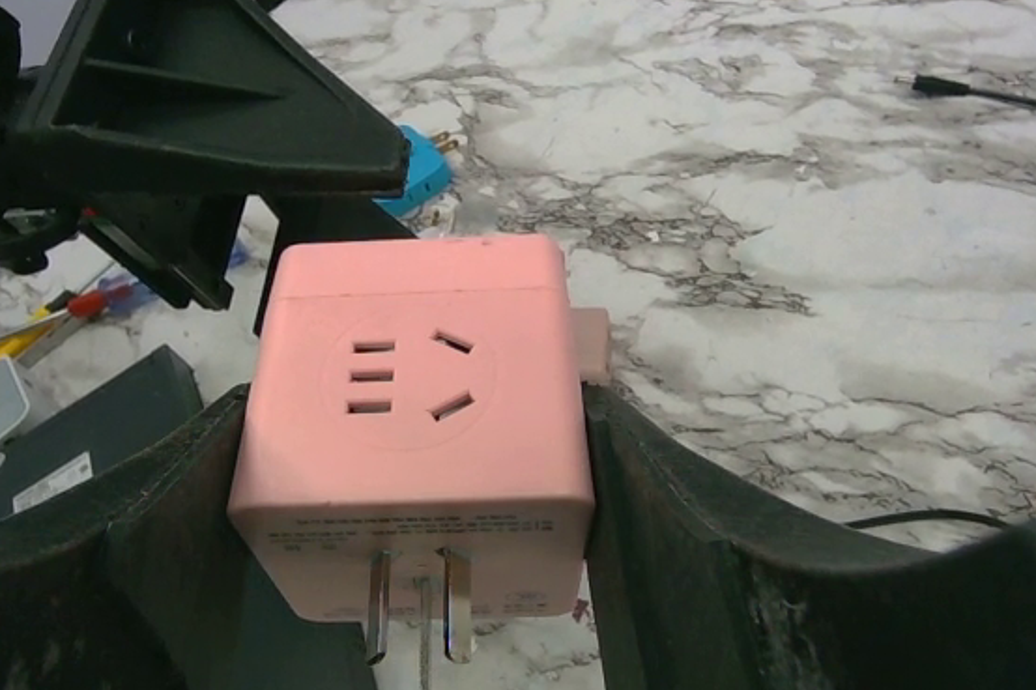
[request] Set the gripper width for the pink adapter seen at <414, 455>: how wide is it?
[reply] 2.2 in
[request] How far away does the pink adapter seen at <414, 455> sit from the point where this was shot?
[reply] 4.6 in
